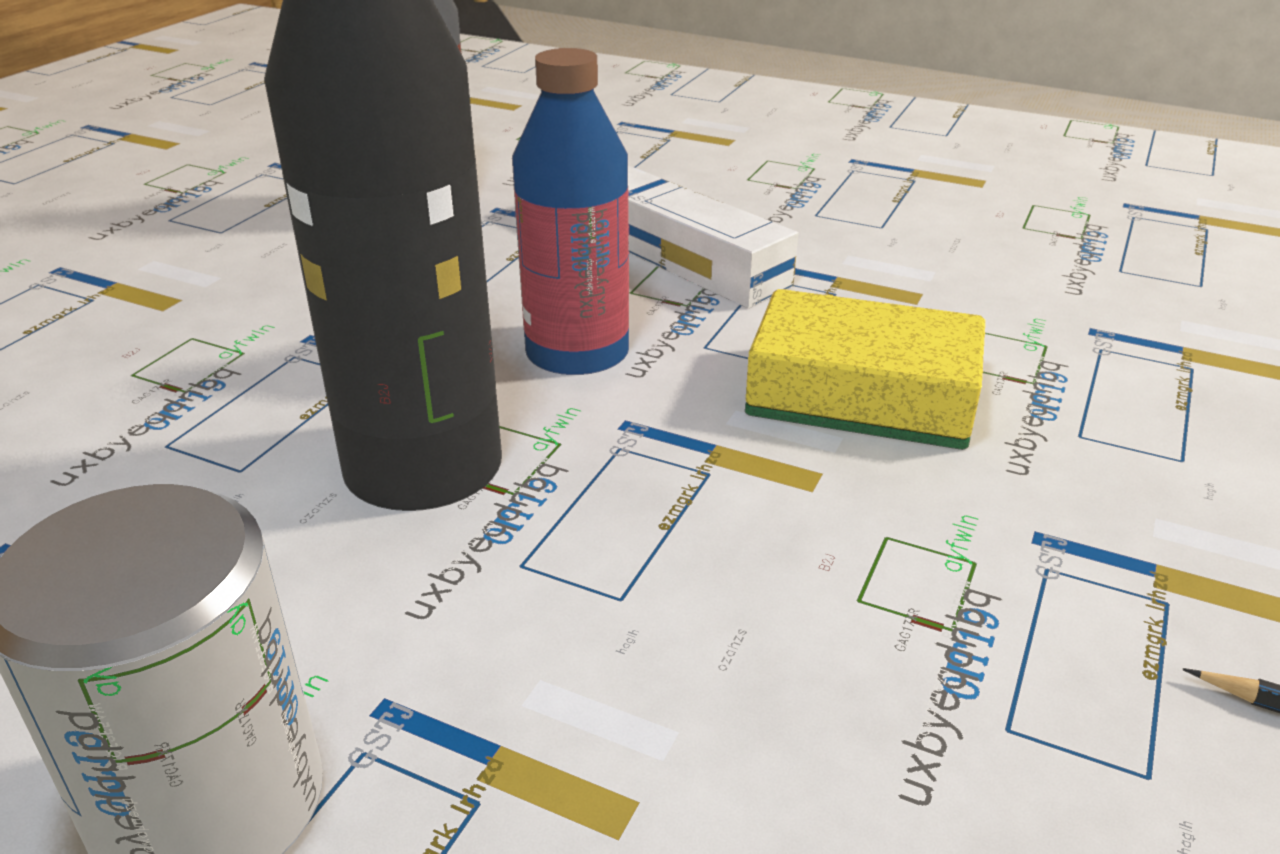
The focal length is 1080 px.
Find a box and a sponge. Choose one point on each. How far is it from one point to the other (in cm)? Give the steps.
Box: at (708, 240), depth ≈ 64.5 cm
Sponge: at (867, 368), depth ≈ 51.6 cm
Gap across the image ≈ 10.8 cm
Depth gap = 64.5 - 51.6 = 12.9 cm
Total distance = √(gap across the image² + depth gap²) = √(10.8² + 12.9²) = 16.8 cm
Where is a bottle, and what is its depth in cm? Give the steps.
Location: (572, 221)
Edges: (568, 48), (573, 374)
Span in the image = √((573 - 568)² + (374 - 48)²) = 326 px
Real span ≈ 16.6 cm
Depth = focal length · real span / span in the image = 1080 · 16.6 / 326 = 55.0 cm
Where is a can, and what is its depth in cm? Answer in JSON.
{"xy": [160, 674], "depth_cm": 27.8}
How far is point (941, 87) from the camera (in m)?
3.147
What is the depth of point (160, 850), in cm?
31.2
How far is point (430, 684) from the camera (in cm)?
40.3
